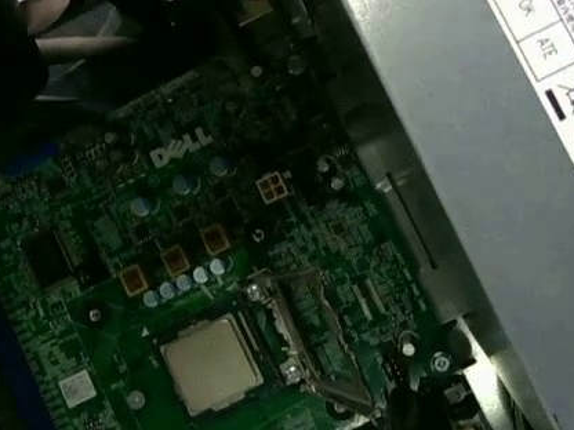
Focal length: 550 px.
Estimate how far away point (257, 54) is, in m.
0.223
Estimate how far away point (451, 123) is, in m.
0.080
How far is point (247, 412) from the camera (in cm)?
21.9
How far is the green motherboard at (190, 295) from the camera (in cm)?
22.5
